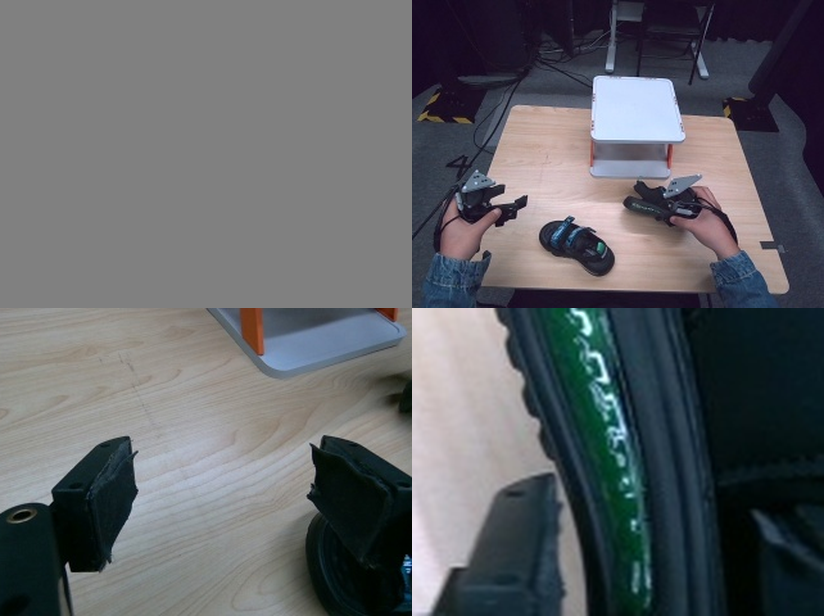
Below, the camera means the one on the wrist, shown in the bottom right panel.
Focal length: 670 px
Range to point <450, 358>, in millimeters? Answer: Roughly 181 mm from the viewpoint.
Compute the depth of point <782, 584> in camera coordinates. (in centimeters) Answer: It's 8.3 cm away.
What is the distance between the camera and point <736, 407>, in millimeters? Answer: Roughly 95 mm from the viewpoint.
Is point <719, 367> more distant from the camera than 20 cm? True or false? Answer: false
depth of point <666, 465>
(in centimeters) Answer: 8.9 cm from the camera.
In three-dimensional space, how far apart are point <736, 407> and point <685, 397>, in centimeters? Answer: About 0.8 cm, straight-line.
